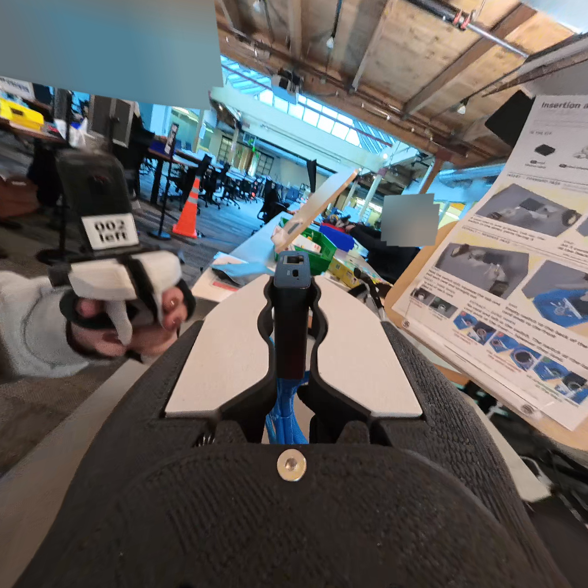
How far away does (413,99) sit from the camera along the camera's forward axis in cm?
473.2

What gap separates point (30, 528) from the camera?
0.635 ft

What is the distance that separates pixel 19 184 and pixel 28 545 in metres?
2.854

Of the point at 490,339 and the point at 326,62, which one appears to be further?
the point at 326,62

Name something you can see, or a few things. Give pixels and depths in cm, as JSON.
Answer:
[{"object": "green bin", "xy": [324, 244], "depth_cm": 104.3}, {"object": "thin tan panel", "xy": [315, 210], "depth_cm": 50.2}, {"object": "long white table", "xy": [206, 286], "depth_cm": 54.5}, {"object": "orange cone", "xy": [187, 213], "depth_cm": 313.3}, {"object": "printed sheet", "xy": [496, 264], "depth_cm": 41.1}]

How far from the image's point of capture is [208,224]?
4155 mm

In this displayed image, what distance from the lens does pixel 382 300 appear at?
875 mm

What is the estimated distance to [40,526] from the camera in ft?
0.642

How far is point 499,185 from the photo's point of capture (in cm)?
45.5

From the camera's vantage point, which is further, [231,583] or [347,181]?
[347,181]

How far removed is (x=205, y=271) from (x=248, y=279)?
0.104 m

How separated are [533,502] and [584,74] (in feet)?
2.167

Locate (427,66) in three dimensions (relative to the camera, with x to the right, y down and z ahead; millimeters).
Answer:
(2078, -3555, 3852)

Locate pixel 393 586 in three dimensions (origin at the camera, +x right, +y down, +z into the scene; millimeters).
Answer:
(15, 44, 37)

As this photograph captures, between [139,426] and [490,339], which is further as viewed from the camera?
[490,339]

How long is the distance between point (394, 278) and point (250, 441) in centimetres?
214.9

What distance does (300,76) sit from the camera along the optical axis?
492.0 cm

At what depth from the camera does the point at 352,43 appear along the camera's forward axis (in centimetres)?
400.6
